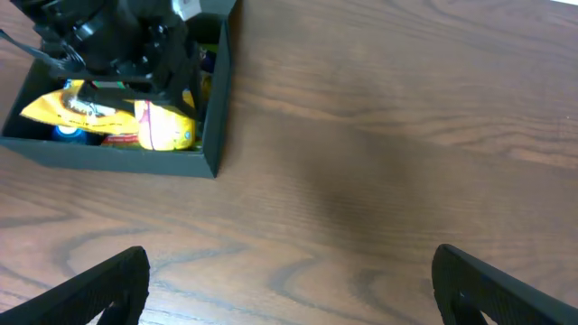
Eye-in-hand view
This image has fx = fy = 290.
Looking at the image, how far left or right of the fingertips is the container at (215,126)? left by 3.2 in
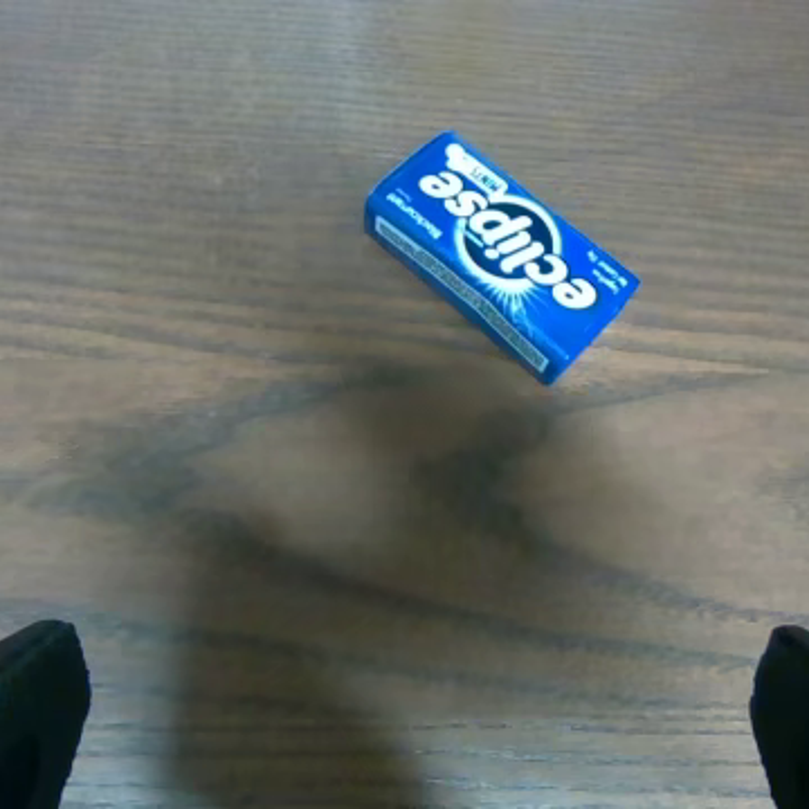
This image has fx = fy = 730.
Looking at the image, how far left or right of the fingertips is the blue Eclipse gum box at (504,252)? right by 1.0 in
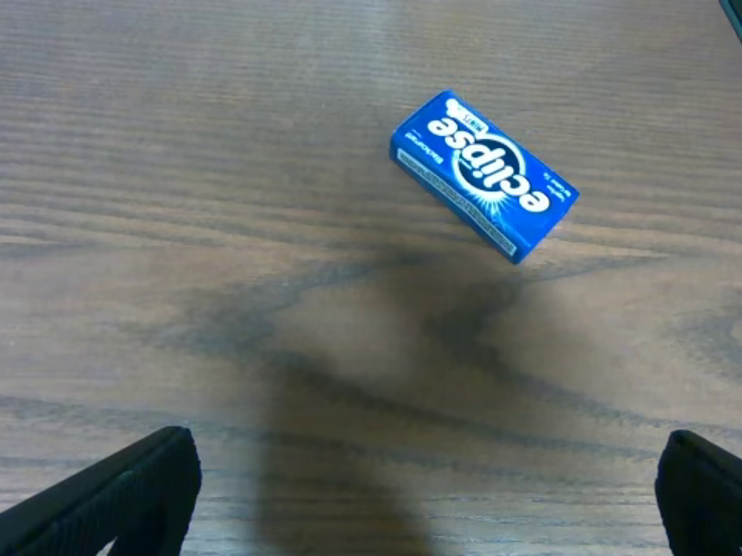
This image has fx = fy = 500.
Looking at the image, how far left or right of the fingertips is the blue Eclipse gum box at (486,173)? right by 1.0 in
